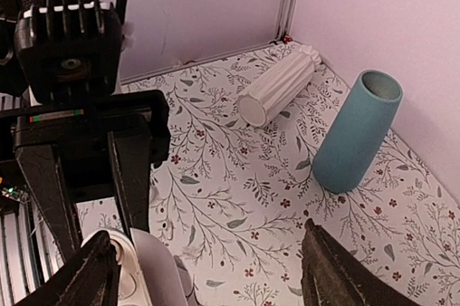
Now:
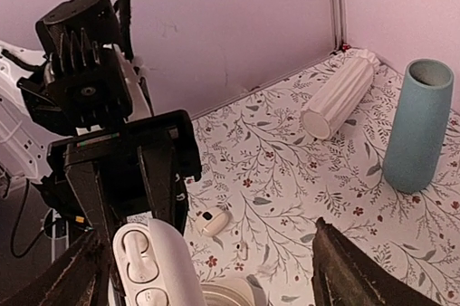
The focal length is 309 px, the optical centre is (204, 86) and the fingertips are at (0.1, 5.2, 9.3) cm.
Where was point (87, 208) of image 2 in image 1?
[45, 205]
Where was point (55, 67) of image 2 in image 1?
[36, 27]
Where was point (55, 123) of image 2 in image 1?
out of view
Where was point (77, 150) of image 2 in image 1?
[31, 127]
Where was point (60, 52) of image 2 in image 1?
[44, 6]
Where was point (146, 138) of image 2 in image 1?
[118, 122]
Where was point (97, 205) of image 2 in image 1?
[57, 203]
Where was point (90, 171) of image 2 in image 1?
[48, 157]
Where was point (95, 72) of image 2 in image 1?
[93, 43]
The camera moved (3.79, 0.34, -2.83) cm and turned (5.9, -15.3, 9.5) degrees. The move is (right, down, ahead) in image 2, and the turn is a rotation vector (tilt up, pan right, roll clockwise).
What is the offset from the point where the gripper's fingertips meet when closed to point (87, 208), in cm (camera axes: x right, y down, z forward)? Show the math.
Match in image 1: (45, 205)
Lens distortion: noticeable, but triangulation still works here
Corrected for the turn = (45, 205) rotated by (-5.9, 15.3, -9.5) degrees = (156, 248)
Parallax in x = 156 - 87 = 69 px
Pixels from centre = 156 - 204 = -48 px
Depth = (focal length * move right - pixels from centre * move ahead) / parallax = (309 * 3.79 - (-48) * (-2.83)) / 69 = (1171.11 - 135.84) / 69 = 1035.27 / 69 = 15.0 cm
Right of the camera: about -6.3 cm
Down from the camera: about 6.5 cm
From the fingertips = (right, down, depth) - fingertips = (-6.3, 6.5, 15.0) - (0.1, 5.2, 9.3) = (-6.4, 1.3, 5.7) cm
Between the fingers? no
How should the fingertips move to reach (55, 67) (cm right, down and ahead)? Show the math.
Match in image 1: (36, 27)
Lens distortion: noticeable, but triangulation still works here
Corrected for the turn = (36, 27) rotated by (-5.9, 15.3, -9.5) degrees = (128, 83)
Parallax in x = 128 - 55 = 73 px
Pixels from centre = 128 - 204 = -76 px
Depth = (focal length * move right - pixels from centre * move ahead) / parallax = (309 * 3.79 - (-76) * (-2.83)) / 73 = (1171.11 - 215.08) / 73 = 956.03 / 73 = 13.1 cm
Right of the camera: about -6.9 cm
Down from the camera: about -0.9 cm
From the fingertips = (right, down, depth) - fingertips = (-6.9, -0.9, 13.1) - (0.1, 5.2, 9.3) = (-7.0, -6.1, 3.8) cm
Between the fingers? no
